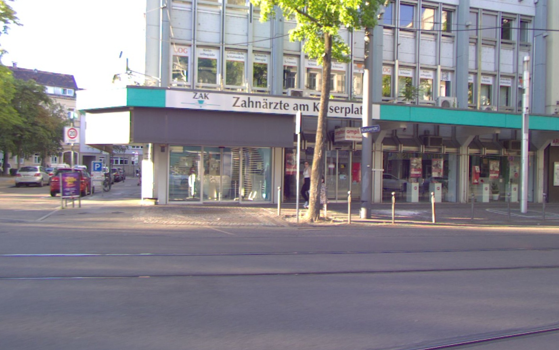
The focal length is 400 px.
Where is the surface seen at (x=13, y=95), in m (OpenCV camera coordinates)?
(-22.86, -6.55, 32.90)

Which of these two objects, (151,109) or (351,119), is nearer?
(151,109)

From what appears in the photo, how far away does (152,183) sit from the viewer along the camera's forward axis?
15.0 m

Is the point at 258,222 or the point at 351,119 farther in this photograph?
the point at 351,119

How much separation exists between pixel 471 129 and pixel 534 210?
4.54 metres

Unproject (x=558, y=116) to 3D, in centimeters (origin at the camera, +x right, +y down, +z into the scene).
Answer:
(1239, -252, 1833)

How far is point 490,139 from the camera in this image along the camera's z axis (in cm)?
2071

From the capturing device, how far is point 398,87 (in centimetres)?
1814

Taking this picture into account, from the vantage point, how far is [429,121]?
1957cm

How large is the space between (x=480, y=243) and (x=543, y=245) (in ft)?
4.27

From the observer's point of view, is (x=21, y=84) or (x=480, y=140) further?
(x=21, y=84)

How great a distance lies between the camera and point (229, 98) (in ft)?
44.7

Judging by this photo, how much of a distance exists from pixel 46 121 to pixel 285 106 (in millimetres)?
29715

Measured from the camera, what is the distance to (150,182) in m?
15.0

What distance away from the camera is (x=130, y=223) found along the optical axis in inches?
395

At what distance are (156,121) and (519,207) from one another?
14.4 m

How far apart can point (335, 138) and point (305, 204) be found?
3612mm

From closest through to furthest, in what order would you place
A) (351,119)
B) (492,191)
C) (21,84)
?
1. (351,119)
2. (492,191)
3. (21,84)

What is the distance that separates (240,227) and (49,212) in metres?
6.53

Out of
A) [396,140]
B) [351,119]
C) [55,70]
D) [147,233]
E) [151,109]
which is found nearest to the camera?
[147,233]

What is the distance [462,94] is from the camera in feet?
63.8

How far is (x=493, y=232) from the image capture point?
408 inches

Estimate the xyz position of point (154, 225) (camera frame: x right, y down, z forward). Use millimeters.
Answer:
(-3153, 1220, 9896)
